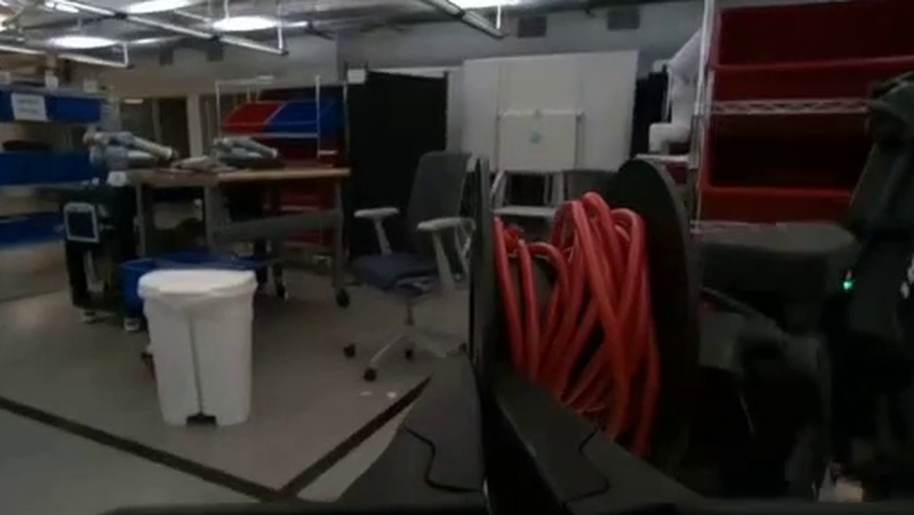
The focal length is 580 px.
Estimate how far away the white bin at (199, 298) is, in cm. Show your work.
Physical size ≈ 59.9 cm
Edge pixels: (198, 270), (198, 413)
Size in the image = 413 - 270 = 143 px
Distance = focal length × physical size / size in the image = 580 × 59.9 / 143 = 243.0 cm
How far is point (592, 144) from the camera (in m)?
4.734
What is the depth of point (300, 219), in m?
3.582
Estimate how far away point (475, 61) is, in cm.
502.9
